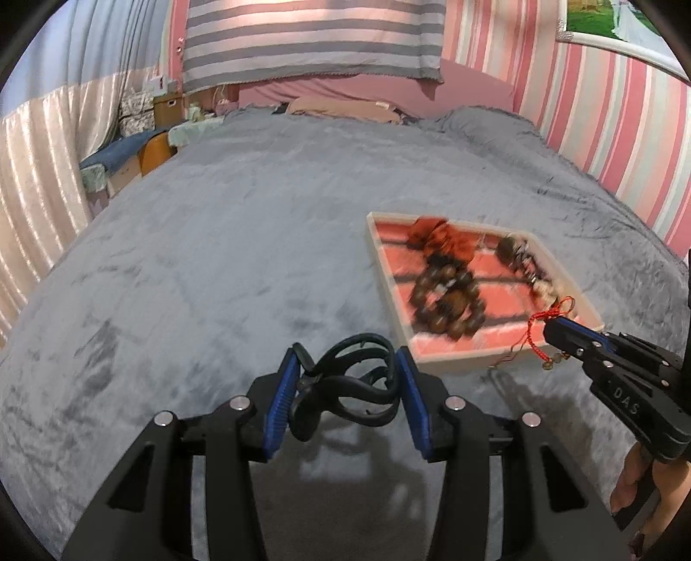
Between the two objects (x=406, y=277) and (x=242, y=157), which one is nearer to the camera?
(x=406, y=277)

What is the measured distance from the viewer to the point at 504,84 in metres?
1.348

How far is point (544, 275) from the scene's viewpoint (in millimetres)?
379

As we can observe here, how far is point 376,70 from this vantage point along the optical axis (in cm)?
131.6

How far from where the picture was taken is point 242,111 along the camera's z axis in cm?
123.7

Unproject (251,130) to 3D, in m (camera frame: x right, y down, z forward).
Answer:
(-0.370, -0.590, 0.863)

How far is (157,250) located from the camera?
0.311 metres

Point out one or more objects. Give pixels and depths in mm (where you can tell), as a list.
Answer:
- grey blanket (215, 268): 300 mm
- black hair clip (350, 380)

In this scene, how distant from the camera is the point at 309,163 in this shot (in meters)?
0.613

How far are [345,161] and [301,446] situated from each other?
65.1cm

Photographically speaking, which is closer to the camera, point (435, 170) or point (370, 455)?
point (370, 455)

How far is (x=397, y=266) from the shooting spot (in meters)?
0.340

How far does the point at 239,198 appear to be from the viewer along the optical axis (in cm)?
44.3

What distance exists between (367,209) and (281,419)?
0.423 meters

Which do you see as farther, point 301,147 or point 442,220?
point 301,147

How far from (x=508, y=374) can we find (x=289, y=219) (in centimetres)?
36.5

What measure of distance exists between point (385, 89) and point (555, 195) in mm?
1313

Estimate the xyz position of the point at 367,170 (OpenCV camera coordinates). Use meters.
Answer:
(0.051, -0.278, 0.614)
